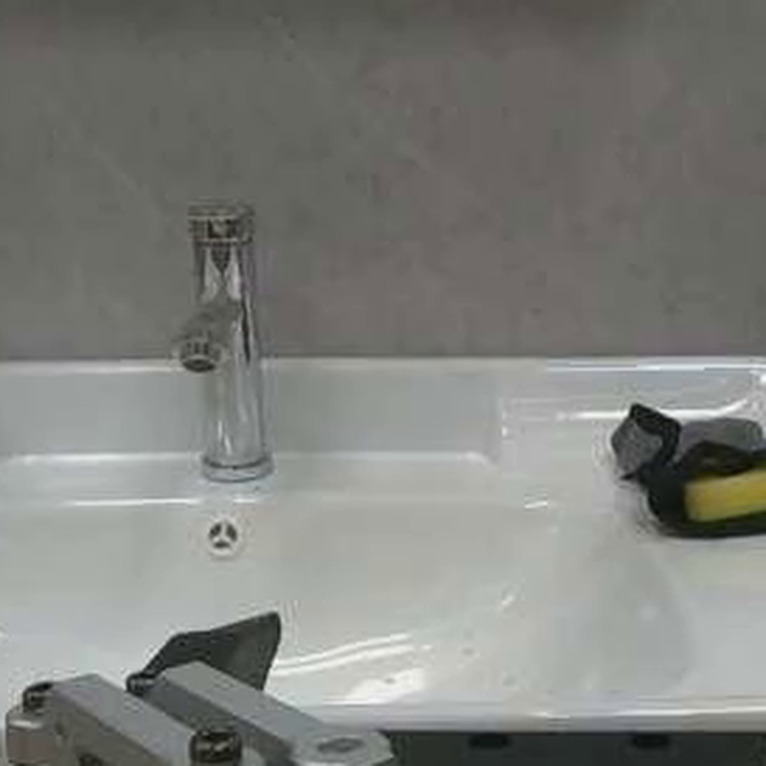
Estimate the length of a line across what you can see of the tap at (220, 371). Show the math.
Actual span: about 19.3 cm
Opposite edges: (209, 203), (228, 480)
Apparent span = sqrt((228 - 209)^2 + (480 - 203)^2) = 278 px
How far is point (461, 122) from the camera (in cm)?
80.4
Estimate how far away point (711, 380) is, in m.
0.828
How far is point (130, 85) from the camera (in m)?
0.784
